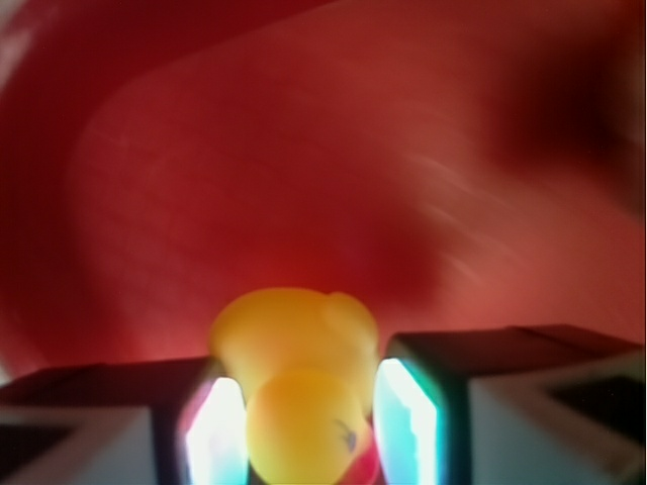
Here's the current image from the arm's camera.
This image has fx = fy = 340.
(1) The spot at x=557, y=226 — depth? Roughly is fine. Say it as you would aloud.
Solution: seventy-five millimetres
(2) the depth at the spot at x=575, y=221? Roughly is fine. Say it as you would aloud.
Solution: seventy-five millimetres
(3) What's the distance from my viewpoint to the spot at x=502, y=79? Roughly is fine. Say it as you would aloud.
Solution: sixty-five millimetres
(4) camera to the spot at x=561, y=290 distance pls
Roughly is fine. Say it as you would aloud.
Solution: eighty-one millimetres
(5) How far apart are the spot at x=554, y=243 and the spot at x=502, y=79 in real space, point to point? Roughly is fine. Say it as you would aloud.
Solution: forty millimetres
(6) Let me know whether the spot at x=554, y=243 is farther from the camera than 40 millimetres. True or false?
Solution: true
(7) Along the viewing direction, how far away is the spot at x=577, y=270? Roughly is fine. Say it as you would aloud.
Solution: seventy-nine millimetres
